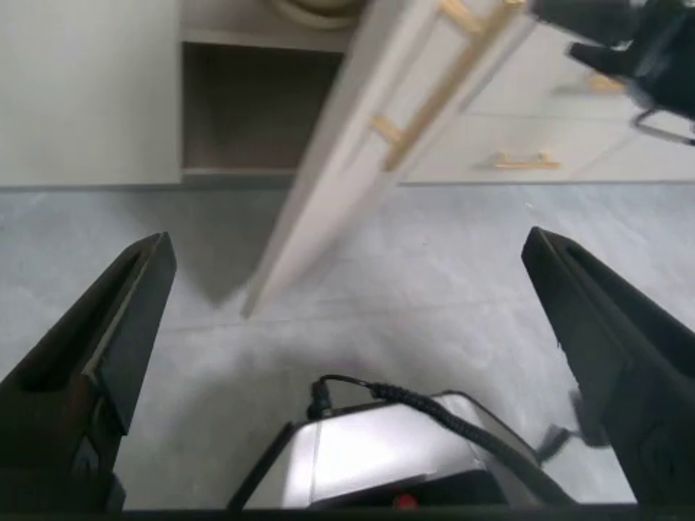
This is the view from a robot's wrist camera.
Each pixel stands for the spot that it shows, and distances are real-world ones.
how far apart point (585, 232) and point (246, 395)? about 903mm
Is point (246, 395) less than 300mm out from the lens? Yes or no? no
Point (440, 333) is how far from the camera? about 949mm
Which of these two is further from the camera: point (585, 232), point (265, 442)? point (585, 232)
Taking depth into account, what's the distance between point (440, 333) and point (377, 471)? about 409mm
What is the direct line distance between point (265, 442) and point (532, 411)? about 535mm
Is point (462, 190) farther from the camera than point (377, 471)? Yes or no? yes
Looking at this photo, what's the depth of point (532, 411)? about 953mm
